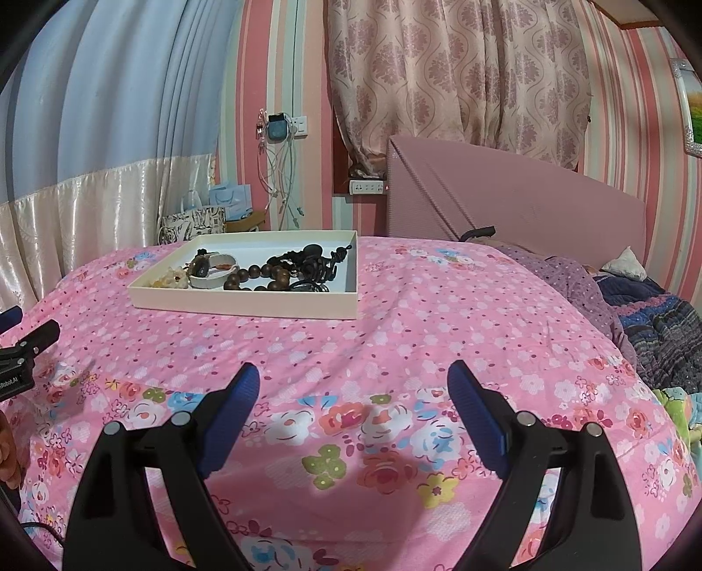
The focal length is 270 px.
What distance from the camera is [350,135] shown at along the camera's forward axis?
3.143 feet

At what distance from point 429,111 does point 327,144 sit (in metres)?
0.46

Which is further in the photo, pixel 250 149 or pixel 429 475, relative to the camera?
pixel 250 149

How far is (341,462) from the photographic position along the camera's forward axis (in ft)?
0.47

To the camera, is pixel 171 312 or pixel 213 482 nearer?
pixel 213 482

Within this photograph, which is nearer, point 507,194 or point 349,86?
point 349,86

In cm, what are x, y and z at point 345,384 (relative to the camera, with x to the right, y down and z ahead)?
(-0.5, 7.6, 20.8)

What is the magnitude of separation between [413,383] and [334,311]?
0.398 ft

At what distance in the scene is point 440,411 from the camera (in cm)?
17.9

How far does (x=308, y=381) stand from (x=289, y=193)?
3.468 ft

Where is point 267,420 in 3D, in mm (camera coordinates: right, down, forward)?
(-60, 94, 172)

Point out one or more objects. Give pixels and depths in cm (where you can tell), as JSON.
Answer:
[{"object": "dark wooden bead bracelet", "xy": [264, 272]}, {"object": "white bangle", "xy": [215, 270]}, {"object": "shallow cream tray", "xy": [246, 305], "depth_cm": 29.1}, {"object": "pink floral bedspread", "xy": [439, 334], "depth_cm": 26.6}, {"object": "pale yellow ornament", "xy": [173, 277], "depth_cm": 33.3}, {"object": "pink headboard", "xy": [505, 198], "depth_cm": 100.6}]

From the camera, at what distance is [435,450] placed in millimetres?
148

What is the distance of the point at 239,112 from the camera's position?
0.94m

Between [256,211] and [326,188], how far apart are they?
32.1 centimetres

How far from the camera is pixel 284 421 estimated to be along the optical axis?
172 millimetres

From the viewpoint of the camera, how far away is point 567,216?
101.4 cm

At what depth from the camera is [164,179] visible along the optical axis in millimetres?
677
